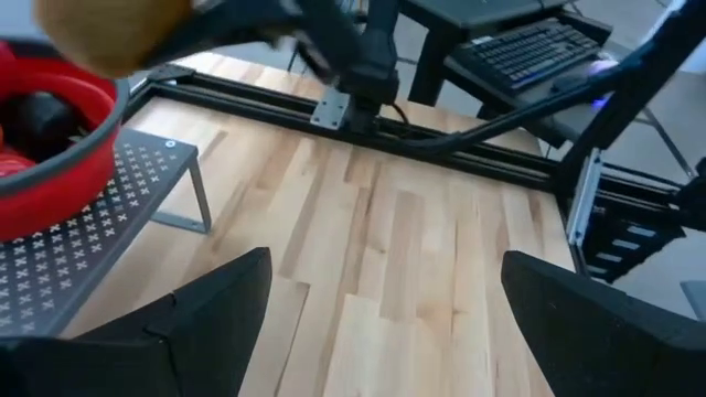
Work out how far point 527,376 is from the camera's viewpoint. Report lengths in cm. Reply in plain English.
The camera sees point 527,376 at a depth of 39.6 cm.
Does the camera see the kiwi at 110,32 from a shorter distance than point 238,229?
Yes
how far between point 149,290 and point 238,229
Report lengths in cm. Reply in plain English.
The Euclidean distance from point 149,290 to point 238,229 measures 12.2 cm.
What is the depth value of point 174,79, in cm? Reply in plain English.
The camera is separated from point 174,79 by 63.3 cm.
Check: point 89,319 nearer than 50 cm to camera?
Yes
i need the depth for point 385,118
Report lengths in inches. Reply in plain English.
Point 385,118 has a depth from the camera of 25.7 in.
